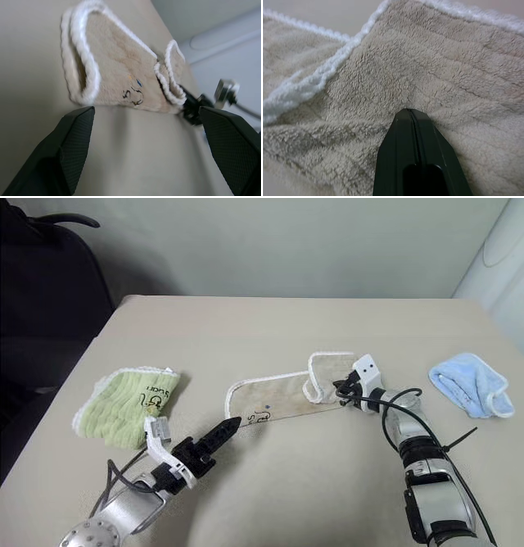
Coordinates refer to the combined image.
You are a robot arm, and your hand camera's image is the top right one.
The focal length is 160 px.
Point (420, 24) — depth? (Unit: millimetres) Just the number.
105
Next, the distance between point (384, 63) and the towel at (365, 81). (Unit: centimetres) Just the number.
1.6
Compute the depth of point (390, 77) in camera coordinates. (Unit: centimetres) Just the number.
9.6
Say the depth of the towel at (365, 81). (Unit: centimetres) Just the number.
9.4
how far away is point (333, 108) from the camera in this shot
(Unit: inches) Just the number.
3.4
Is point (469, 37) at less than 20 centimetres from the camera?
yes
